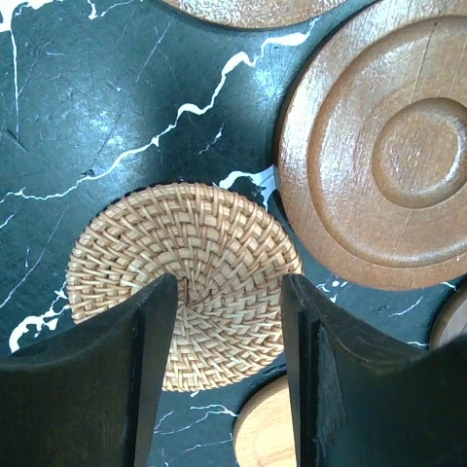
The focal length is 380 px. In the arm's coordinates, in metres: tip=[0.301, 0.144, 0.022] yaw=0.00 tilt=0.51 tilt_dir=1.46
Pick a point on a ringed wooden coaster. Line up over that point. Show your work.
Ringed wooden coaster: at (419, 158)
Going straight down, the gripper lands at: (227, 276)
Offset right in the picture ≈ 0.072 m
Offset up in the picture ≈ 0.047 m
Picture right, in the arm's axes = (cos(yaw), sin(yaw)) = (cos(0.00), sin(0.00)) = (1.000, 0.000)
Picture up, in the arm's axes = (-sin(yaw), cos(yaw)) = (0.000, 1.000)
Move = offset right × picture right + offset up × picture up = 0.072 × (1.000, 0.000) + 0.047 × (0.000, 1.000) = (0.072, 0.047) m
Target = tip + move = (0.301, 0.144) + (0.072, 0.047) = (0.373, 0.191) m
Distance to move = √(0.072² + 0.047²) = 0.086 m
Lined up before moving (within 0.02 m)? 0.086 ≥ 0.02, so no
